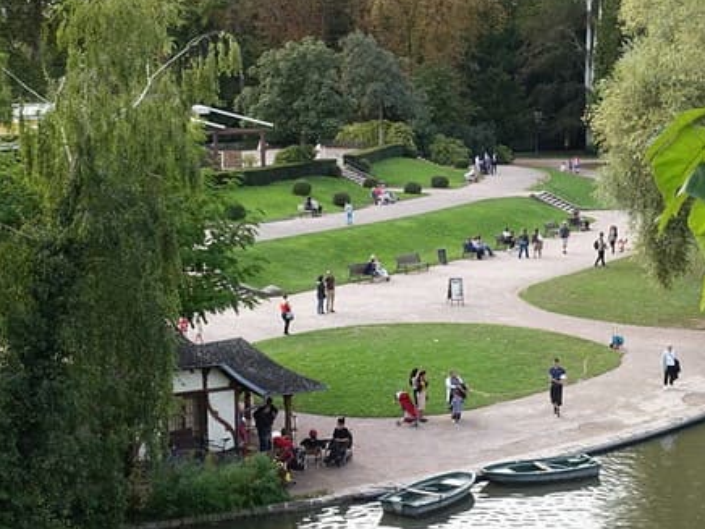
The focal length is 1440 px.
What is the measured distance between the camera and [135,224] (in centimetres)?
2462

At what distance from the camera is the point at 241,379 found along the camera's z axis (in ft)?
96.8

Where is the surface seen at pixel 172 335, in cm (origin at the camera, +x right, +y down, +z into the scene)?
(-313, 124, 2537)

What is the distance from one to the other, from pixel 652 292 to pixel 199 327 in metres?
17.3

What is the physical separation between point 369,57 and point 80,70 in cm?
5264

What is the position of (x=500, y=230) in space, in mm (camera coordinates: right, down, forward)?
(6757, -1551, 65658)

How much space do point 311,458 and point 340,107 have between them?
1857 inches

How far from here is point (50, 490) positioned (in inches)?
970

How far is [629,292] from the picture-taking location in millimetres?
50277

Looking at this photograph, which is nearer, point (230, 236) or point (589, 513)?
point (589, 513)

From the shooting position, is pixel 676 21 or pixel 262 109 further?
pixel 262 109

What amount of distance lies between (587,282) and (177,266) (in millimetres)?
29330

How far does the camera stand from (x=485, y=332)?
140ft

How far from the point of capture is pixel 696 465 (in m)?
30.2

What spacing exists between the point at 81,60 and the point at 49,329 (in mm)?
4757

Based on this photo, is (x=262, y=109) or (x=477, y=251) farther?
(x=262, y=109)

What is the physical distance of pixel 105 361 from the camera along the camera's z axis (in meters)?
24.7

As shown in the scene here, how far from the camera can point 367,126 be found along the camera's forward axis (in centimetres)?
7845

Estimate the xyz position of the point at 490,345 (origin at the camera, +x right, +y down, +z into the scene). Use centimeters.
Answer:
(392, 229, 4074)

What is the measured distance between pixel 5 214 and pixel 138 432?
5.66m

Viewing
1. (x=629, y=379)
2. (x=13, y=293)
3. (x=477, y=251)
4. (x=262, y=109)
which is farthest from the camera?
(x=262, y=109)

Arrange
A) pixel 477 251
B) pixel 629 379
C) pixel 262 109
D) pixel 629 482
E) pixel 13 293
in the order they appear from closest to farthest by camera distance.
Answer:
pixel 13 293 → pixel 629 482 → pixel 629 379 → pixel 477 251 → pixel 262 109

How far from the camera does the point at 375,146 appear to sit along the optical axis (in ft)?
257
